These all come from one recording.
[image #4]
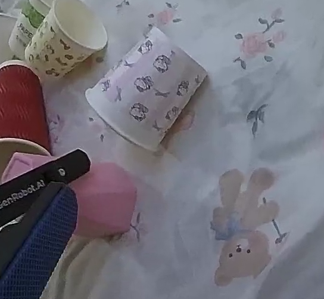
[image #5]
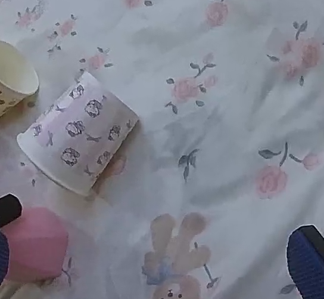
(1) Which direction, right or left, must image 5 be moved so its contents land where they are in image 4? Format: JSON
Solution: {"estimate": "right"}
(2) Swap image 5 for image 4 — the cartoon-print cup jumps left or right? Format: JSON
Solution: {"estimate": "right"}
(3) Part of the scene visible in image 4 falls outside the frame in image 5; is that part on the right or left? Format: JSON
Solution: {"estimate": "left"}
